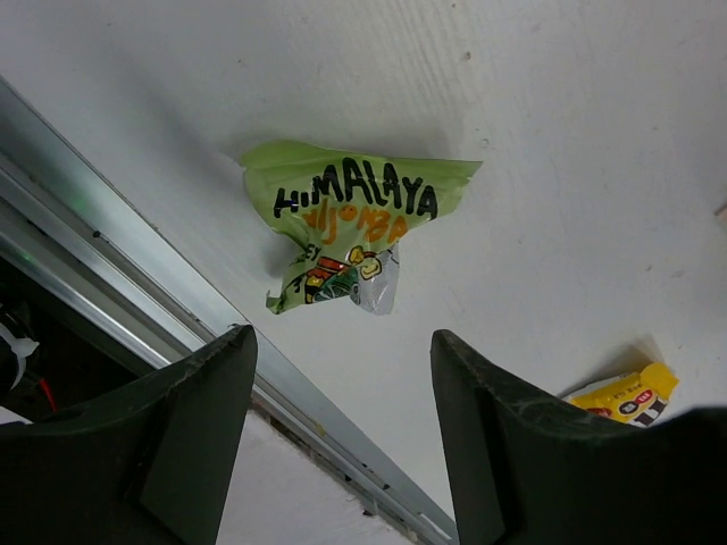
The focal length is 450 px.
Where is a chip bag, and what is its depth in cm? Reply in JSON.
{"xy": [347, 204], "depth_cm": 16.5}
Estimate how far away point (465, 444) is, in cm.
9.8
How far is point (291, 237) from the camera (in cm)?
18.0
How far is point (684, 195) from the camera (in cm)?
20.3
